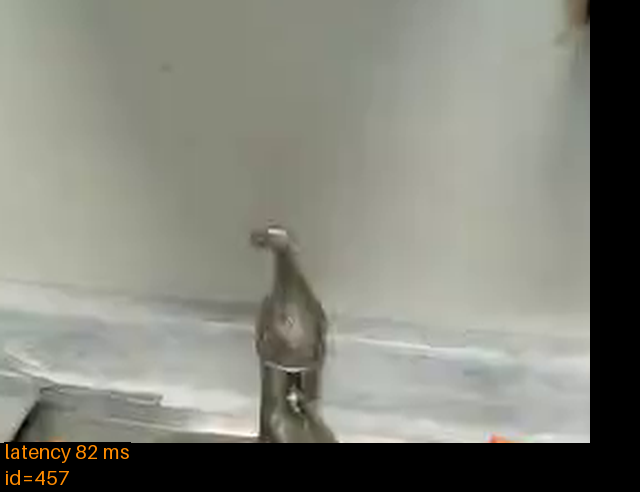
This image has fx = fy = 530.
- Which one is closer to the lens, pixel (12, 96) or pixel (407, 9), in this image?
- pixel (407, 9)
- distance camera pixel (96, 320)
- 480 millimetres
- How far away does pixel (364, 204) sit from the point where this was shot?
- 410 millimetres
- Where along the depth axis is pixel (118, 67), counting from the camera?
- 380 millimetres
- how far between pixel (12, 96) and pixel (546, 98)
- 362 millimetres
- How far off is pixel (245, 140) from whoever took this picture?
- 396 millimetres
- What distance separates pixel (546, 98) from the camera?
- 356 millimetres
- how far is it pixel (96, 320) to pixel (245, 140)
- 226 millimetres
